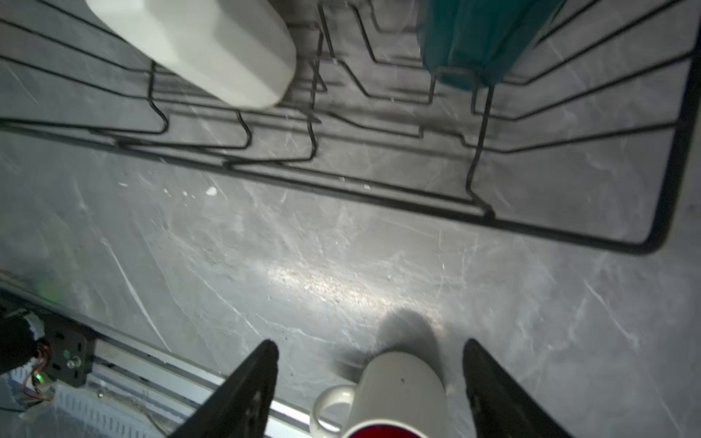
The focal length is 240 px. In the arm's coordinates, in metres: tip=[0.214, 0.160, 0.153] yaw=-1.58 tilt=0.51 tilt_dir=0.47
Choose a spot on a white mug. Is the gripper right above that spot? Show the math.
White mug: pixel (398, 399)
Spot straight below the gripper: (401, 264)
Error right in the picture ≈ 0.004 m
Error up in the picture ≈ -0.078 m
Picture right, in the arm's axes = (cos(yaw), sin(yaw)) = (cos(-1.58), sin(-1.58)) = (-0.009, -1.000)
Picture up, in the arm's axes = (-sin(yaw), cos(yaw)) = (1.000, -0.009)
Move = error right * picture right + error up * picture up = 0.004 * (-0.009, -1.000) + (-0.078) * (1.000, -0.009) = (-0.078, -0.003) m
New position = tip + move = (0.214, 0.160) + (-0.078, -0.003) = (0.136, 0.157) m
Length of the move = sqrt((-0.078)^2 + (-0.003)^2) = 0.078 m
Lined up (within 0.02 m)? 0.078 >= 0.02, so no
